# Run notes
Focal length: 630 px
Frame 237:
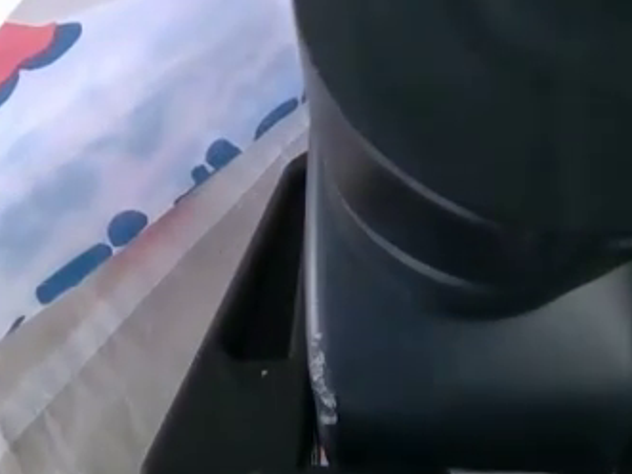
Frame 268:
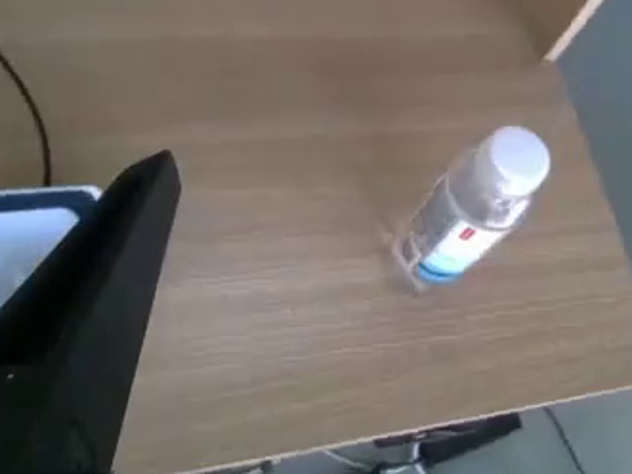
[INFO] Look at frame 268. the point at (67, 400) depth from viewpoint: 0.080 metres
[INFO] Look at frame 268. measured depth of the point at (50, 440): 0.075 metres
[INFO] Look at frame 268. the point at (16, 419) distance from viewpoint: 0.072 metres
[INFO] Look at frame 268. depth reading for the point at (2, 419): 0.072 metres
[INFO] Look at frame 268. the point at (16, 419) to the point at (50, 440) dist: 0.005 metres
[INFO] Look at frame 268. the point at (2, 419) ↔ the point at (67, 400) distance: 0.009 metres
